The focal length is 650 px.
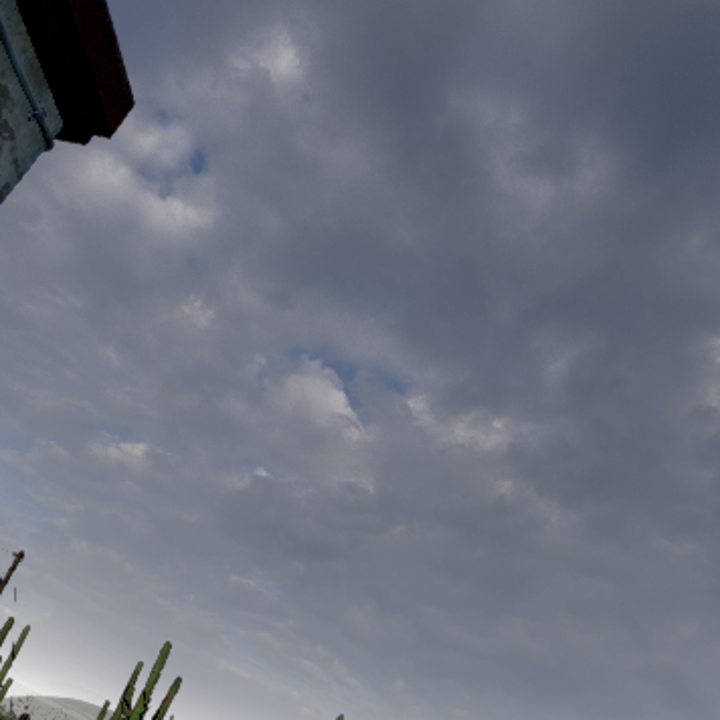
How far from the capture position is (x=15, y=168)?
70.8 inches

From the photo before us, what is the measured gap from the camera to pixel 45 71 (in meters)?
1.85

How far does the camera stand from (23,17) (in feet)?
5.73

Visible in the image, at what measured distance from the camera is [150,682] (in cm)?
2559
